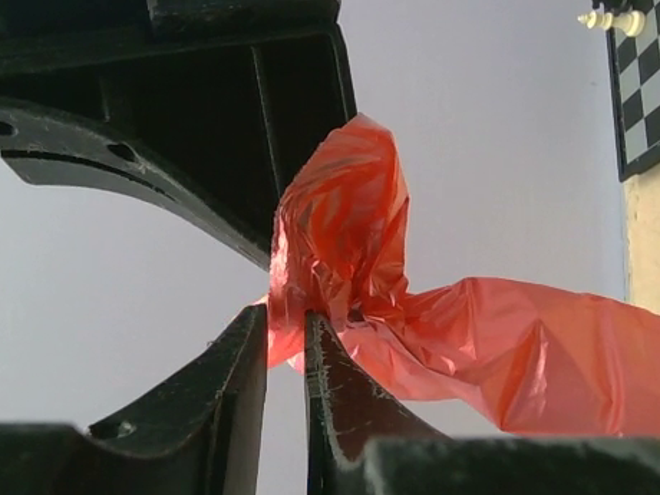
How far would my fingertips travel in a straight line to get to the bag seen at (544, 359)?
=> The bag seen at (544, 359) is 0.073 m away.
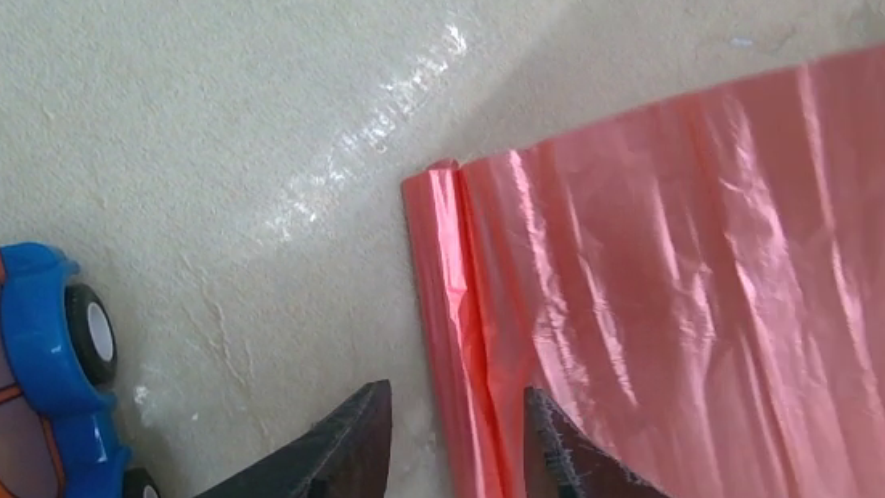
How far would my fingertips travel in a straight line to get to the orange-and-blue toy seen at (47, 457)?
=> The orange-and-blue toy seen at (47, 457) is 0.092 m away.
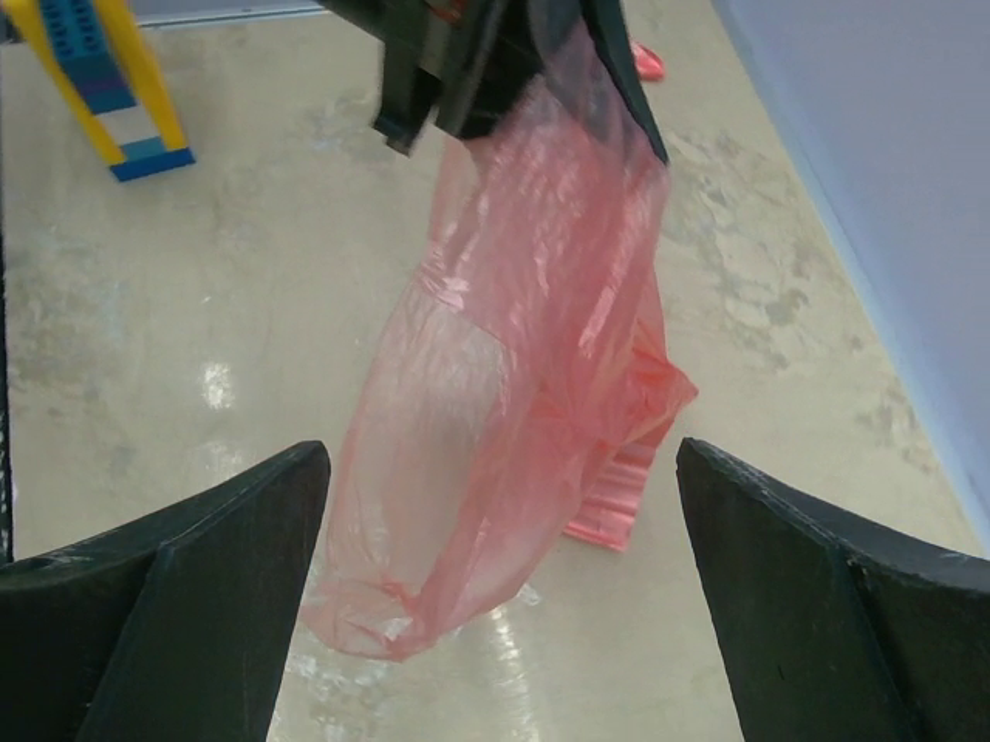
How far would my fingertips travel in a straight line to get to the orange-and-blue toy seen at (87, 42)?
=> The orange-and-blue toy seen at (87, 42) is 0.431 m away.
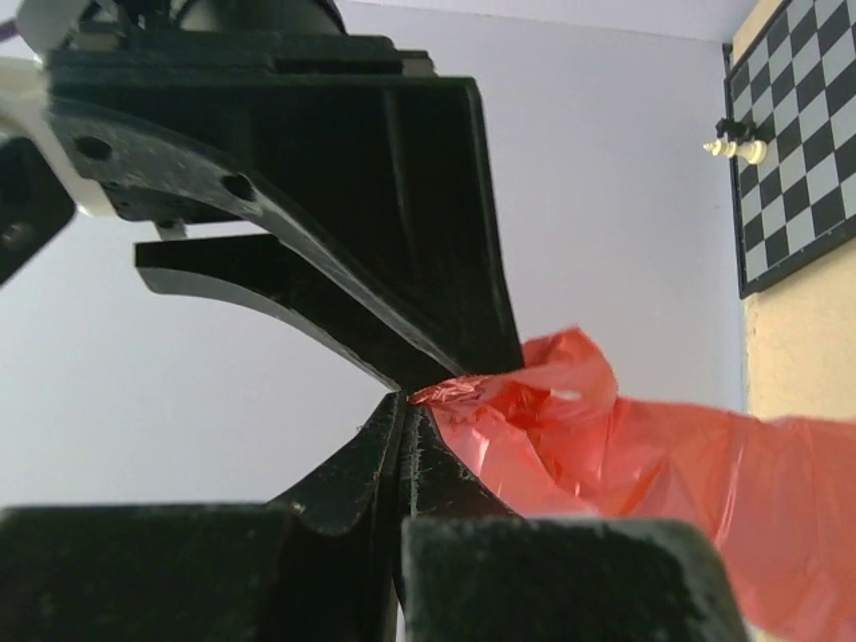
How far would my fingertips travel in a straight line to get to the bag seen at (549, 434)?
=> The bag seen at (549, 434) is 0.045 m away.
